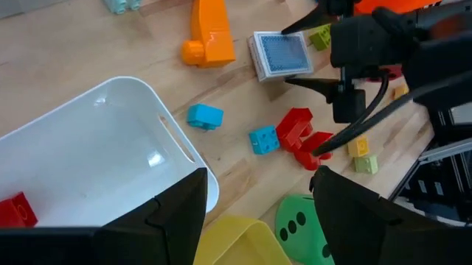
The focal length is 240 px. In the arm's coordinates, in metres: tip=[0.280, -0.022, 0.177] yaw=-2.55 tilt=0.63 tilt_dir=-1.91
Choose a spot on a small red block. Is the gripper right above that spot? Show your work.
Small red block: at (17, 213)
Going straight down, the gripper lands at: (164, 153)
Gap right in the image ≈ -0.121 m
Gap up in the image ≈ -0.043 m
Image right, in the arm's axes = (cos(yaw), sin(yaw)) = (cos(-2.55), sin(-2.55)) = (-0.830, -0.558)
Image up, in the arm's axes = (-sin(yaw), cos(yaw)) = (0.558, -0.830)
Move = gap right · image right + gap up · image up = -0.121 · (-0.830, -0.558) + (-0.043) · (0.558, -0.830) = (0.076, 0.103) m
New position = tip + move = (0.280, -0.022) + (0.076, 0.103) = (0.356, 0.081) m
Length of the move = √(0.076² + 0.103²) = 0.128 m
Lined up (within 0.02 m)? 0.128 ≥ 0.02, so no
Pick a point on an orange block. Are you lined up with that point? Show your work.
Orange block: at (207, 51)
Going straight down, the gripper lands at: (164, 153)
Gap right in the image ≈ 0.042 m
Gap up in the image ≈ 0.116 m
Image right, in the arm's axes = (cos(yaw), sin(yaw)) = (cos(-2.55), sin(-2.55)) = (-0.830, -0.558)
Image up, in the arm's axes = (-sin(yaw), cos(yaw)) = (0.558, -0.830)
Move = gap right · image right + gap up · image up = 0.042 · (-0.830, -0.558) + 0.116 · (0.558, -0.830) = (0.030, -0.120) m
New position = tip + move = (0.280, -0.022) + (0.030, -0.120) = (0.310, -0.142) m
Length of the move = √(0.030² + (-0.120)²) = 0.124 m
Lined up (within 0.02 m)? 0.124 ≥ 0.02, so no
